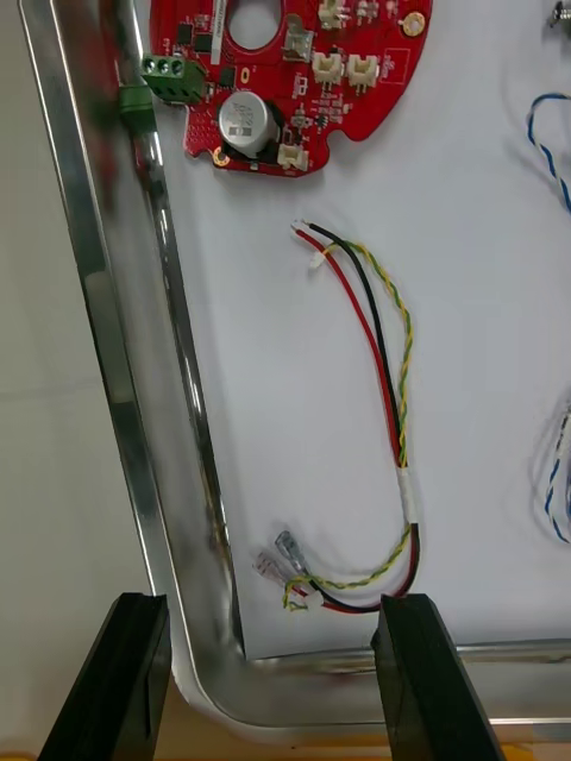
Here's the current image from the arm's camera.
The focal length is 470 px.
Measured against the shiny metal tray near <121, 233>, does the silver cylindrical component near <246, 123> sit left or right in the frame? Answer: right
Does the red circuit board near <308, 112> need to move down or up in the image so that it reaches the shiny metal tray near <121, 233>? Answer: down
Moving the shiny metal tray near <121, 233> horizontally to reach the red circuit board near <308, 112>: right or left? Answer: right
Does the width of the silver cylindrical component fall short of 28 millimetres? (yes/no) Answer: yes
